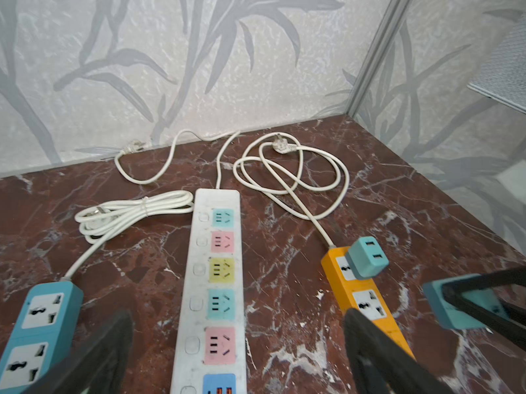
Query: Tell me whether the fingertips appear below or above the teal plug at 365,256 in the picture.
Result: Below
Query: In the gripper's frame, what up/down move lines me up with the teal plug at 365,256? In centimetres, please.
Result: Down 11.3 centimetres
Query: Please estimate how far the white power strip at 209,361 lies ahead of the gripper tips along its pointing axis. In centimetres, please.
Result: 8.0 centimetres
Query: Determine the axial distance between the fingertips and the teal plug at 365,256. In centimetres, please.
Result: 16.7 centimetres
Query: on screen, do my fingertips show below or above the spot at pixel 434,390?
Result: Above
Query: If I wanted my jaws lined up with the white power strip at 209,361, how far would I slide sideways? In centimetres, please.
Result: Left 3.0 centimetres
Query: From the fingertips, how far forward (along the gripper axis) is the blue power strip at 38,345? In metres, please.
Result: 0.087 metres
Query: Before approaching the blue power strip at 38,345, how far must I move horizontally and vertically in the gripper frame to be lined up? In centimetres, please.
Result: Left 21.4 centimetres, then down 15.5 centimetres
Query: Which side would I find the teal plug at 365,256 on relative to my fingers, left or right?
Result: Right
